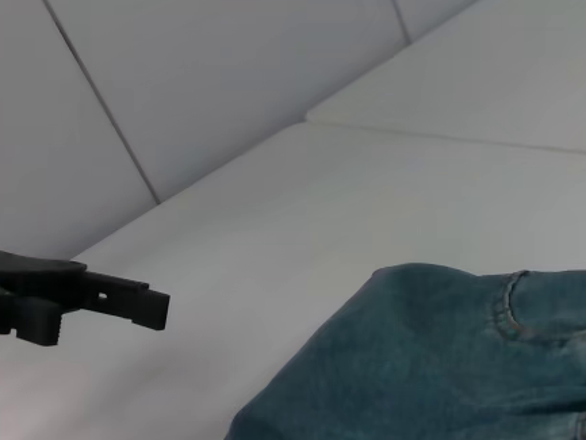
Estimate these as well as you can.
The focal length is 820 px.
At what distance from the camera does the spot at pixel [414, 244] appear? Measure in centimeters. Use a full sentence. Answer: Along the camera's viewing axis, the spot at pixel [414, 244] is 59.9 cm out.
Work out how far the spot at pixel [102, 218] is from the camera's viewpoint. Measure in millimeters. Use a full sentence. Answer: Measured from the camera, the spot at pixel [102, 218] is 917 mm away.
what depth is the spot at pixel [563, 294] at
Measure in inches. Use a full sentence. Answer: The distance between the lens and the spot at pixel [563, 294] is 17.8 in.
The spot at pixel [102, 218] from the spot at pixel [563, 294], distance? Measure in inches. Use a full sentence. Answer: From the spot at pixel [102, 218] to the spot at pixel [563, 294] it is 23.3 in.
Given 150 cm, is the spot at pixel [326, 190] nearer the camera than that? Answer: Yes.
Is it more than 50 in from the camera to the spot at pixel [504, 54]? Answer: No.
